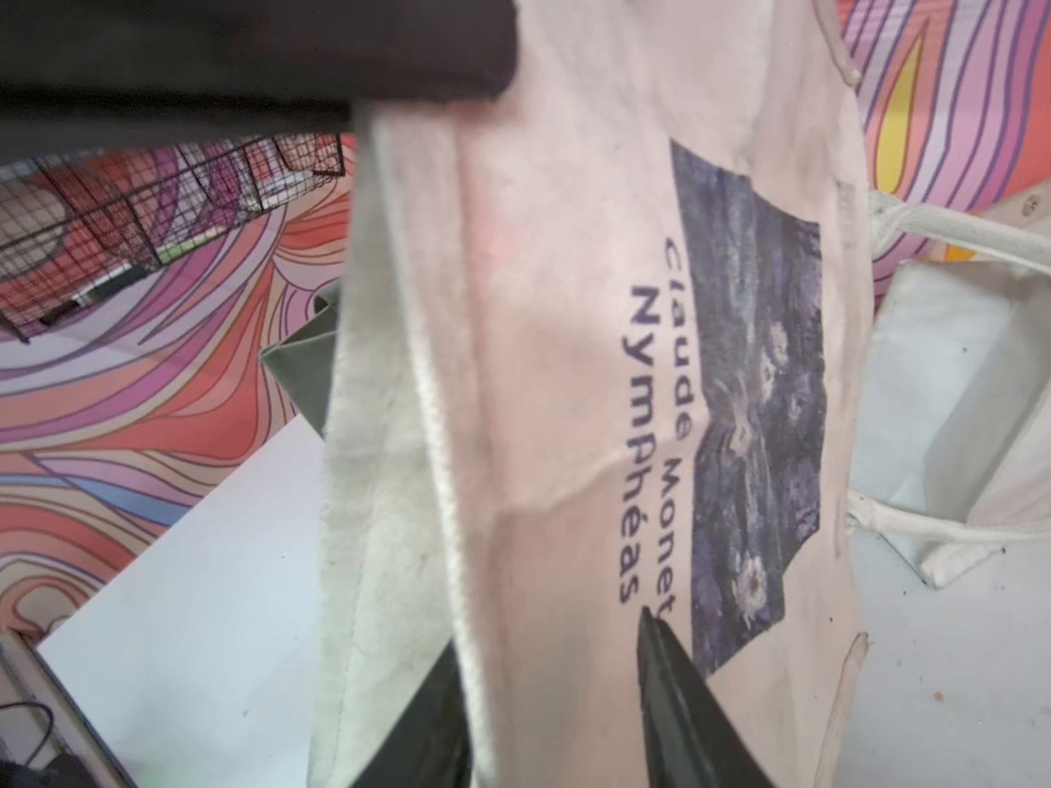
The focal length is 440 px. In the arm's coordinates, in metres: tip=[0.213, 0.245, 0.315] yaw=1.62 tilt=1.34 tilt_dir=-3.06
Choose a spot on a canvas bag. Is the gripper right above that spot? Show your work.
Canvas bag: at (602, 337)
Spot straight below the gripper: below the picture
Error right in the picture ≈ 0.014 m
Error up in the picture ≈ 0.037 m
Picture right, in the arm's axes = (cos(yaw), sin(yaw)) = (cos(1.62), sin(1.62)) = (-0.049, 0.999)
Picture up, in the arm's axes = (-sin(yaw), cos(yaw)) = (-0.999, -0.049)
Move = error right × picture right + error up × picture up = 0.014 × (-0.049, 0.999) + 0.037 × (-0.999, -0.049) = (-0.038, 0.012) m
Goal = tip + move = (0.213, 0.245) + (-0.038, 0.012) = (0.175, 0.257) m
Length of the move = √((-0.038)² + 0.012²) = 0.040 m
Lined up (within 0.02 m)? 0.040 ≥ 0.02, so no
